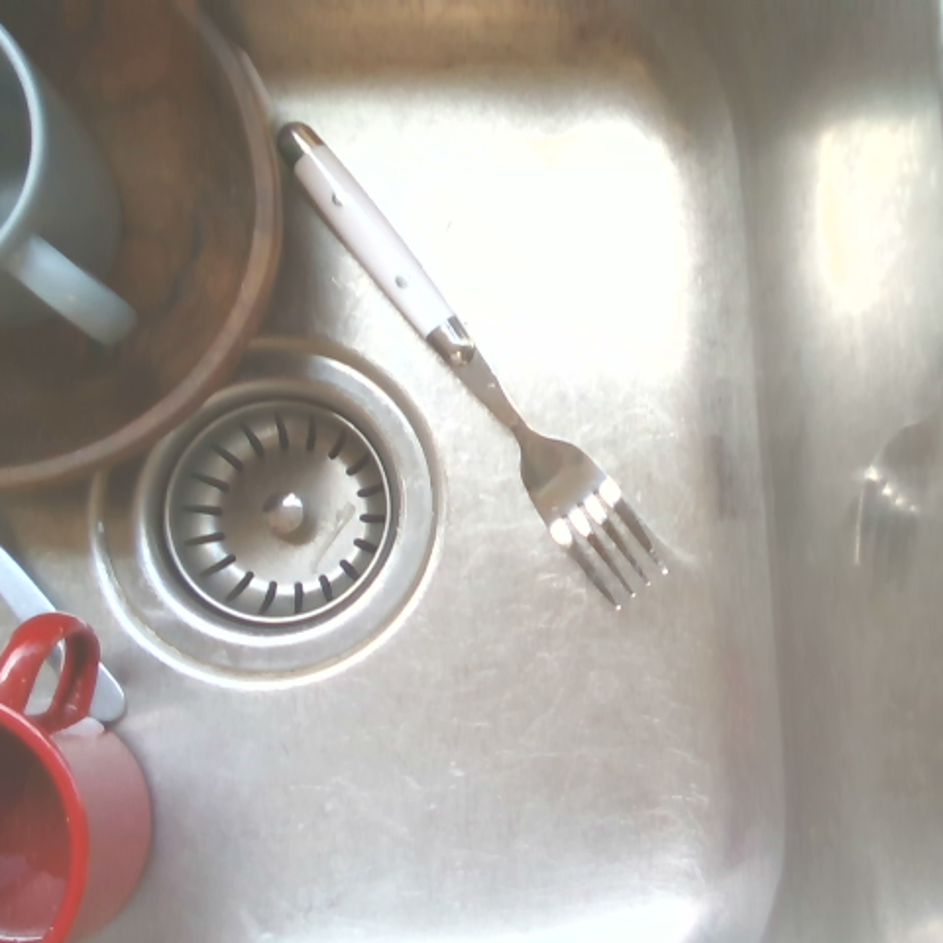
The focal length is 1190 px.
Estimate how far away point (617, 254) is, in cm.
41.3
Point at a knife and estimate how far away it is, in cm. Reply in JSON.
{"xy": [24, 598], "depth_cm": 40.1}
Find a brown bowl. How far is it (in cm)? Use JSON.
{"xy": [38, 407], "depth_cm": 40.1}
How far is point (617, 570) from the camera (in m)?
0.405
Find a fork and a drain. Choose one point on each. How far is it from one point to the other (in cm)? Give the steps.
Fork: at (588, 515), depth ≈ 40.7 cm
Drain: at (277, 509), depth ≈ 41.9 cm
Gap in the image plane ≈ 10.9 cm
Depth gap = 41.9 − 40.7 = 1.2 cm
Distance = √(gap in the image plane² + depth gap²) = √(10.9² + 1.2²) = 11.0 cm
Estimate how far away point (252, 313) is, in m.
0.361
